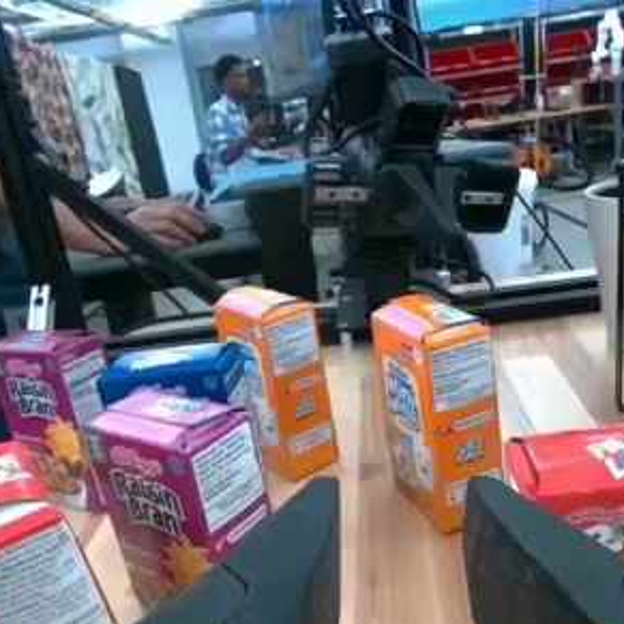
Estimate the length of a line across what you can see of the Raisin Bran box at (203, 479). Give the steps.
Physical size ≈ 7.4 cm
Edge pixels: (112, 509), (259, 462)
Size in the image = √((259 − 112)² + (509 − 462)²) = 154 px
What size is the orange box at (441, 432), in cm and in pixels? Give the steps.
Physical size ≈ 13.3 cm
Edge pixels: (427, 295), (451, 530)
Size in the image = √((451 − 427)² + (530 − 295)²) = 236 px
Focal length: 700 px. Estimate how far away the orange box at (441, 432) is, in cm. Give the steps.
Depth = focal length × physical size ÷ size in the image = 700 × 13.3 ÷ 236 = 39.4 cm
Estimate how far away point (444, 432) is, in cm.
37.4
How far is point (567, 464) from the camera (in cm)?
21.8
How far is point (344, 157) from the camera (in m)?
0.561
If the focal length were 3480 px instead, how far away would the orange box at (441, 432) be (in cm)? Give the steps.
Depth = focal length × physical size ÷ size in the image = 3480 × 13.3 ÷ 236 = 196.1 cm
